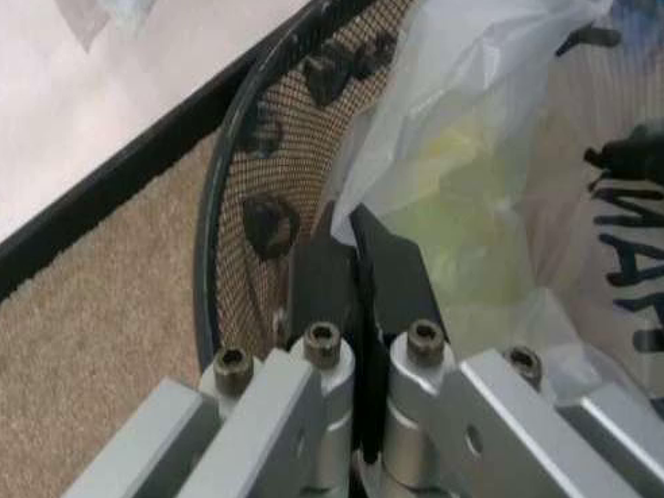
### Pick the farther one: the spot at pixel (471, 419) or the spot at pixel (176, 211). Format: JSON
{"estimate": "spot at pixel (176, 211)"}

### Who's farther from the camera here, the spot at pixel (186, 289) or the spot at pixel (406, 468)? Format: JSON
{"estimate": "spot at pixel (186, 289)"}

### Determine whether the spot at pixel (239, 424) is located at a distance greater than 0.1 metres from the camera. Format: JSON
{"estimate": false}

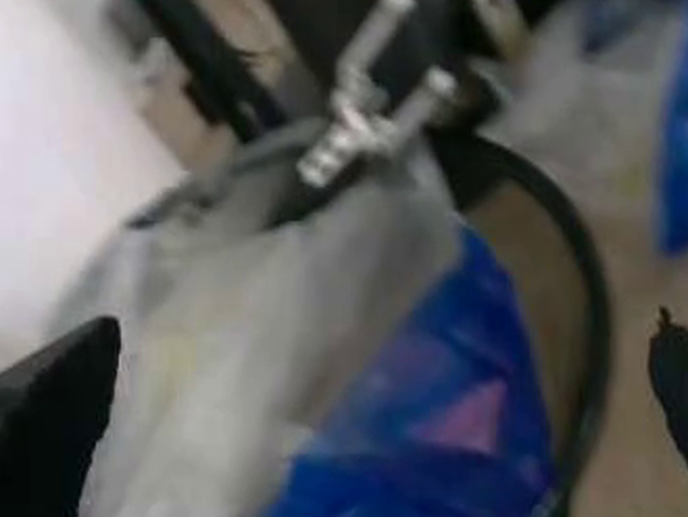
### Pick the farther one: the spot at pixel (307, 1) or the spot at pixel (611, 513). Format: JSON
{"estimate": "spot at pixel (307, 1)"}

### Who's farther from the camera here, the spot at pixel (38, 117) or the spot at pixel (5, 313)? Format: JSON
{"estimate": "spot at pixel (38, 117)"}

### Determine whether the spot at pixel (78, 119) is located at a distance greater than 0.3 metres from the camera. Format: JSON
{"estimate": true}

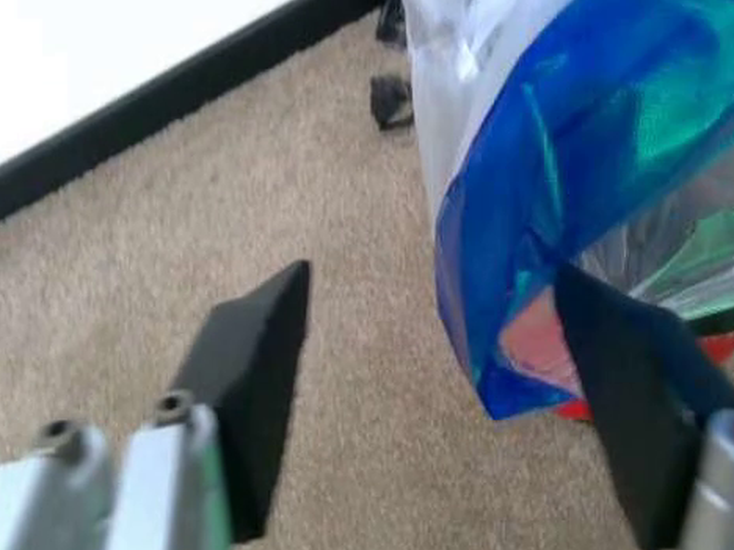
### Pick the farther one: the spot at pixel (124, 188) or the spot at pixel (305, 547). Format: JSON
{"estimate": "spot at pixel (124, 188)"}

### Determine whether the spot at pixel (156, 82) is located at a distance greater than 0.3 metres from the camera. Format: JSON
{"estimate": true}

